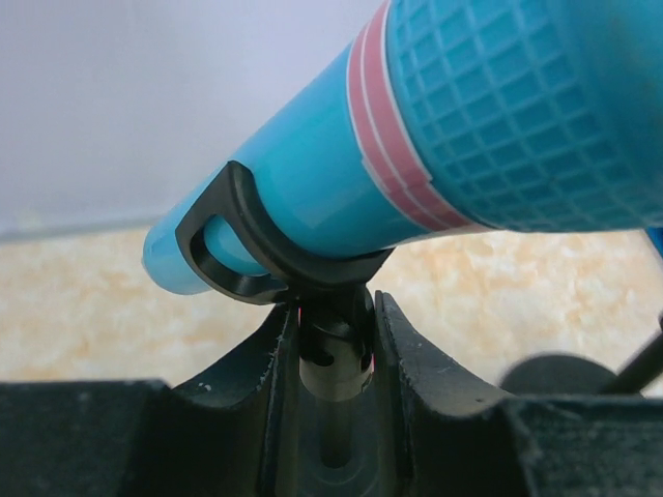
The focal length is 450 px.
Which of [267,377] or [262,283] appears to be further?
[262,283]

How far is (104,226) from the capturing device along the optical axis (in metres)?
0.444

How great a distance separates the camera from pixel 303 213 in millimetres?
86

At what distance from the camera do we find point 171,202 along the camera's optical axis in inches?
18.27

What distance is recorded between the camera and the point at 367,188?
74 mm

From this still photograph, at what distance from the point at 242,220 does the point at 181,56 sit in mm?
332

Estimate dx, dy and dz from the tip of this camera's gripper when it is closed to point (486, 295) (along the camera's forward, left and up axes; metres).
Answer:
(0.240, -0.133, -0.022)

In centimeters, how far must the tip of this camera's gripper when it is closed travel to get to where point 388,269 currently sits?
26.3

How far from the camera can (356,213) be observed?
0.262ft

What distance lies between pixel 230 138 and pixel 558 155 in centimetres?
40.6

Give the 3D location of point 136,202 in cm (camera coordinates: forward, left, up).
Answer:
(45.4, 19.7, 4.7)

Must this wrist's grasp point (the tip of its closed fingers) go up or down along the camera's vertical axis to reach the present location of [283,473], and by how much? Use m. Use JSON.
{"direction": "down", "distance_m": 0.023}

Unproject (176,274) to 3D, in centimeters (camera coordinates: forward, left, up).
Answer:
(13.9, 4.8, -0.8)

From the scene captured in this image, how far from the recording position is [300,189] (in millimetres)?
84

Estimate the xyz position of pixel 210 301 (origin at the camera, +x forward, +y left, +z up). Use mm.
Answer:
(380, 102, -45)

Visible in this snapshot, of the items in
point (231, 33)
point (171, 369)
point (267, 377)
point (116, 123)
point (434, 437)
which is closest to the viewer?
point (434, 437)

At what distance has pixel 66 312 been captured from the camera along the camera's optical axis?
0.370m

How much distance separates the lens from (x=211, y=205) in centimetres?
9.9

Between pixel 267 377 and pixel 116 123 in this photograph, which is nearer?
pixel 267 377

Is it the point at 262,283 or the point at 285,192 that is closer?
the point at 285,192

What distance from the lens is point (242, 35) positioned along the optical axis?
1.199 feet

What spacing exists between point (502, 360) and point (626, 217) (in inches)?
12.56

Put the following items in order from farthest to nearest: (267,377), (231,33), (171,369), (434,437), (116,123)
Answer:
(116,123), (231,33), (171,369), (267,377), (434,437)

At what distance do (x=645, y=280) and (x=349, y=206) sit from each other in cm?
43.7

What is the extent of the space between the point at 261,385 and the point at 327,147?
0.042 metres

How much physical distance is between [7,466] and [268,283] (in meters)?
0.080

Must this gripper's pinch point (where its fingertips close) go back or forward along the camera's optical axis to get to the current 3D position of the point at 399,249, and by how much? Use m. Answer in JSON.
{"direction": "forward", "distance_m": 0.278}
